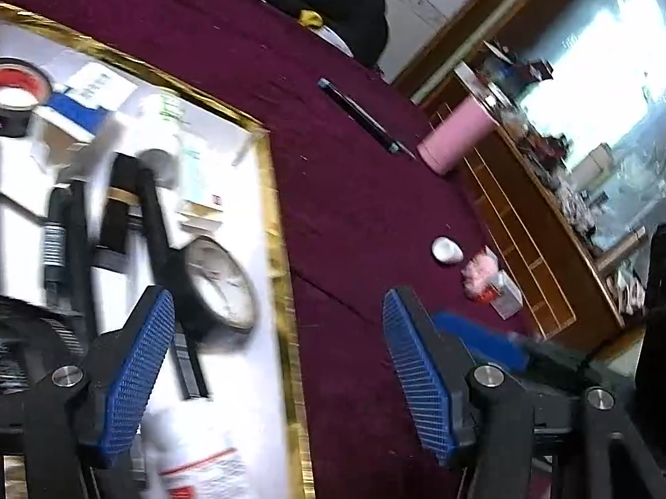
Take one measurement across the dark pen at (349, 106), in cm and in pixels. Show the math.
Physical size ≈ 16.3 cm
Edge pixels: (319, 79), (400, 153)
Size in the image = √((400 - 319)² + (153 - 79)²) = 110 px
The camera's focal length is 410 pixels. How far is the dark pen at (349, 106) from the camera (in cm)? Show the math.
Distance = focal length × physical size / size in the image = 410 × 16.3 / 110 = 60.8 cm
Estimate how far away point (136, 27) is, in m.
0.387
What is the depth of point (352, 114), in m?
0.590
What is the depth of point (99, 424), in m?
0.063
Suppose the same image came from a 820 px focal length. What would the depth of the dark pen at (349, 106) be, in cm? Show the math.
Distance = focal length × physical size / size in the image = 820 × 16.3 / 110 = 121.5 cm
